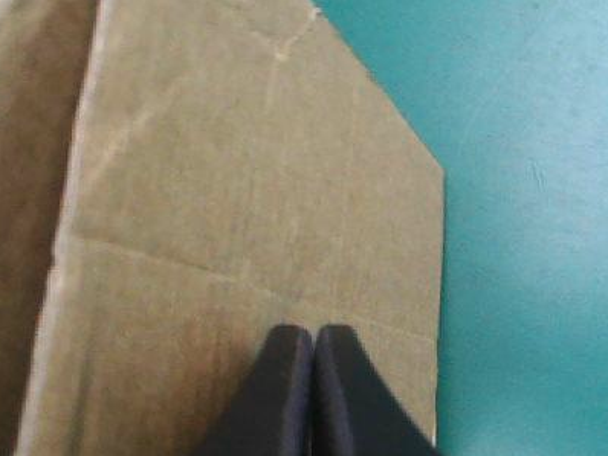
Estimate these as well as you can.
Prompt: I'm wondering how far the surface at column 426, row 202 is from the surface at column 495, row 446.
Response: 8.0cm

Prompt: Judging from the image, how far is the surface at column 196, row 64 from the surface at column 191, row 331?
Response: 3.8cm

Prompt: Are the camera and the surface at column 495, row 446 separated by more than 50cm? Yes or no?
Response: No

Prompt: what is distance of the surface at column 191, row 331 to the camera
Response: 10.9cm

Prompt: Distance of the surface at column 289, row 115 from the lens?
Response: 13.5cm

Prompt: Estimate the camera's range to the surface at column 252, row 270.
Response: 12.5cm

